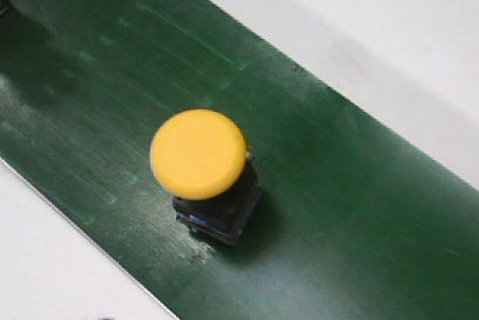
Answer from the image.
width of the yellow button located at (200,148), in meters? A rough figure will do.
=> about 0.04 m
